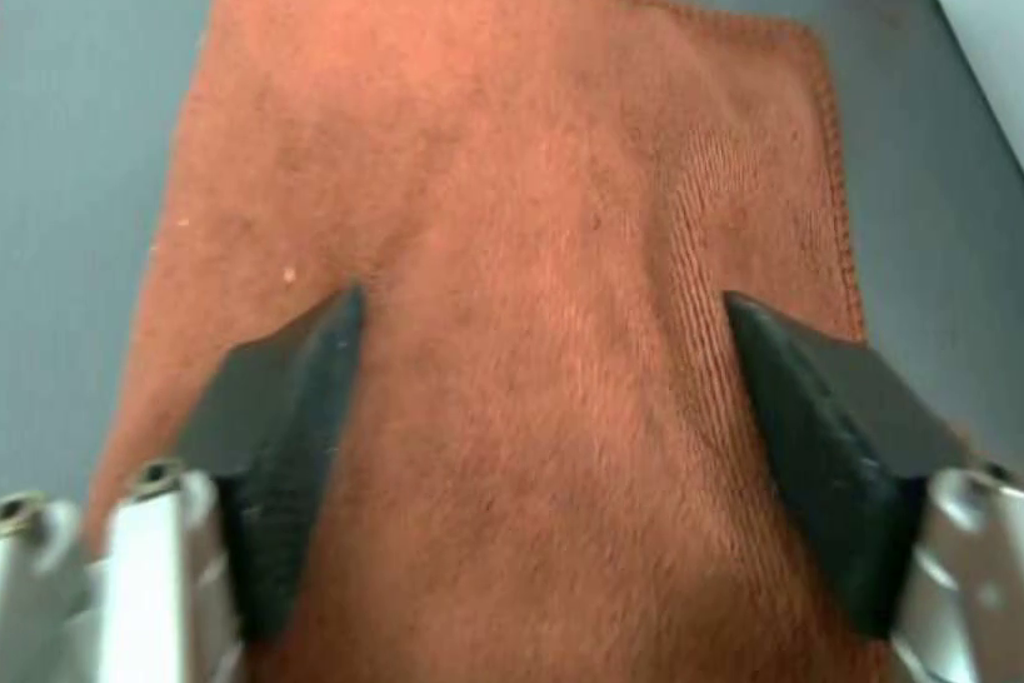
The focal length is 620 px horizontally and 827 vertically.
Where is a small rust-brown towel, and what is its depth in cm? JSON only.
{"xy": [445, 110], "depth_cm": 16.4}
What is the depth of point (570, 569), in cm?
12.1
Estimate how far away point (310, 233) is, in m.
0.146
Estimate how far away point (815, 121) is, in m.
0.177
